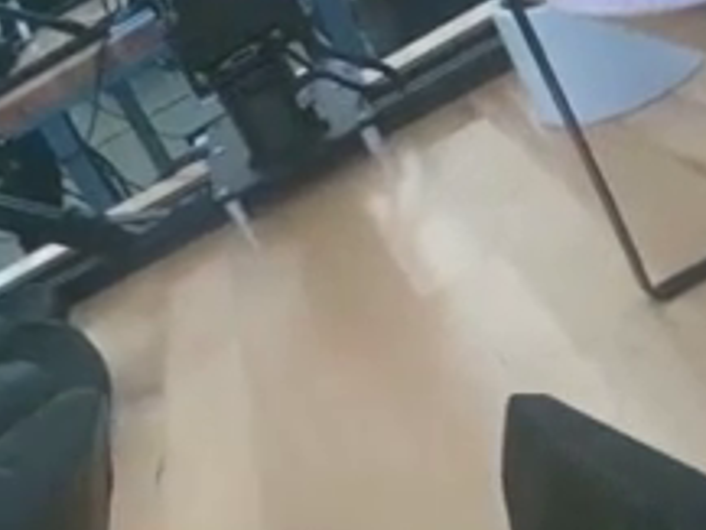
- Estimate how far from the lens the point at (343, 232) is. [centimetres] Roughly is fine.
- Approx. 65 cm
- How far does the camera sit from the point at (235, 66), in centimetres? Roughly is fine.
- Approx. 73 cm
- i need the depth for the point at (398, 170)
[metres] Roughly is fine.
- Approx. 0.70 m
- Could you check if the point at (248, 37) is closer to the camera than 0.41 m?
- No
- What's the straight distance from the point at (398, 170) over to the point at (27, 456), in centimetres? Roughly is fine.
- Approx. 62 cm
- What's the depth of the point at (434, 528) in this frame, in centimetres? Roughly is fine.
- Approx. 39 cm
